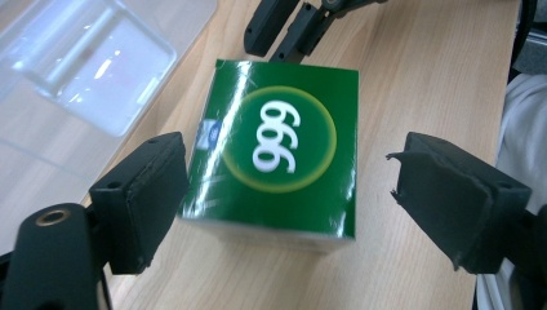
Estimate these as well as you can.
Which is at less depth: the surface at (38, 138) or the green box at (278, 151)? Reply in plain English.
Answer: The green box at (278, 151) is closer.
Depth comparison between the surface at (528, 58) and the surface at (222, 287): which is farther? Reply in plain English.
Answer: I think the surface at (528, 58).
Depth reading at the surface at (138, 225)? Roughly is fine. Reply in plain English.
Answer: The depth is 71 mm.
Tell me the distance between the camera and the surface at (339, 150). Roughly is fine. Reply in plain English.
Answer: Looks like 127 mm.
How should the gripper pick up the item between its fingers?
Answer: Grip opposite sides gently, without crushing it.
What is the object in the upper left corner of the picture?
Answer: It is a clear plastic container or tray.
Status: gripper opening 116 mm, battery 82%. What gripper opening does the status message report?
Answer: The reported gripper opening is 116 mm.
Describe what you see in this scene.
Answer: A shiny green box with 999 printed in white sits on a light wood-grain surface between two black gripper fingers. A clear plastic container is in the upper left, and part of another black device is at the top.
